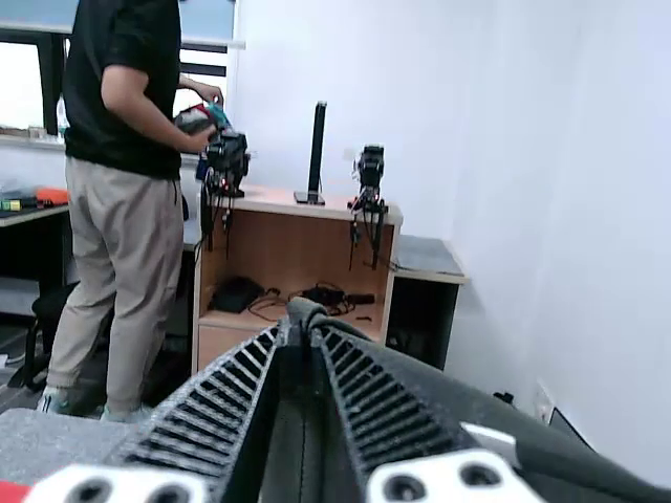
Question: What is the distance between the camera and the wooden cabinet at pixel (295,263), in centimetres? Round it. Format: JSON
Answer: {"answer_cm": 146}

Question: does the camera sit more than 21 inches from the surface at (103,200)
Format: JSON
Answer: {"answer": true}

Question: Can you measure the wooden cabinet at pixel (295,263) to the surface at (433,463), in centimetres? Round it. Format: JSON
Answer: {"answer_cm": 139}

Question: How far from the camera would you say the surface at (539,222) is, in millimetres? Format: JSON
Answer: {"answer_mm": 1296}

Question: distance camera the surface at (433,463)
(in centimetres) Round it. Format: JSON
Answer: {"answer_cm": 7}

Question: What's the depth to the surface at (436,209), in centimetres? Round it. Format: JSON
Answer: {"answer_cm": 197}

